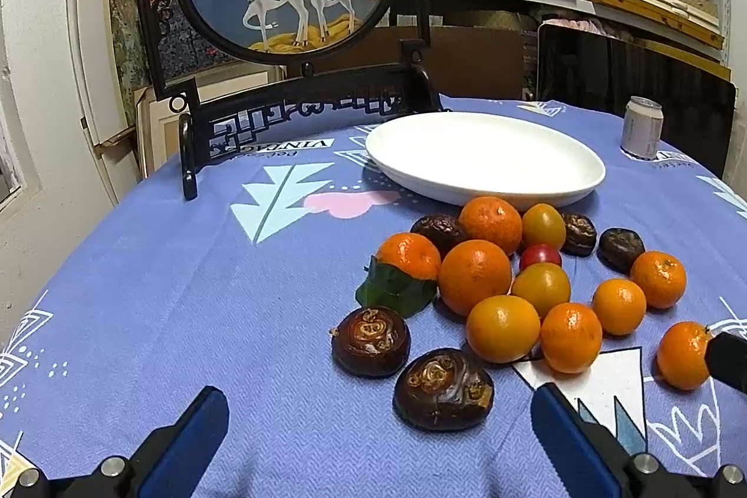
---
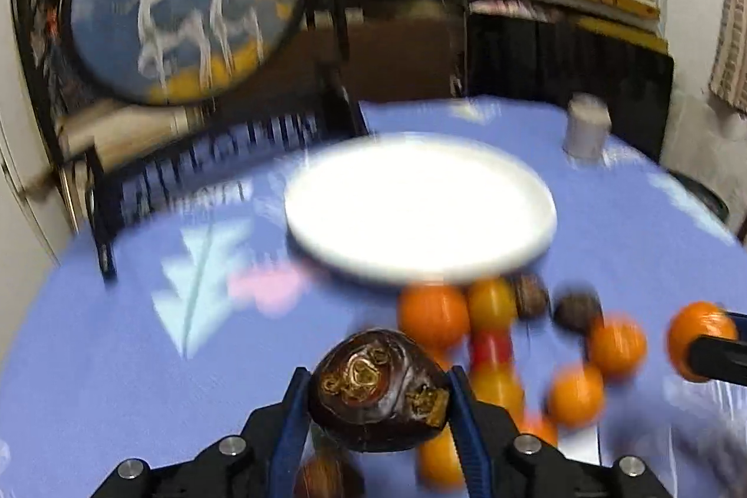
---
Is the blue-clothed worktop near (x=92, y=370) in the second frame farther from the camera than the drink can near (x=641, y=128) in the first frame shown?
No.
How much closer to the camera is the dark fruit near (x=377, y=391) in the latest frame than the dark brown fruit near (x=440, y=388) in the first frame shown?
5.1 cm.
